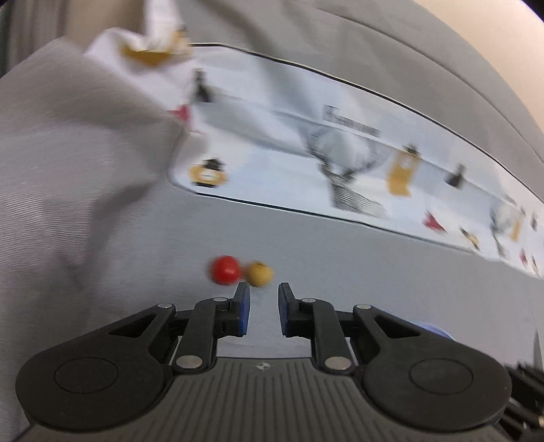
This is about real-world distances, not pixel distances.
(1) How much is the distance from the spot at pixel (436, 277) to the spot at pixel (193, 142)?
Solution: 458mm or so.
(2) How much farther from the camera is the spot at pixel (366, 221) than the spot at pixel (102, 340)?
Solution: The gap is 356mm.
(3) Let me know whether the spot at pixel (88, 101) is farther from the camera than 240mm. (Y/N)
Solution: N
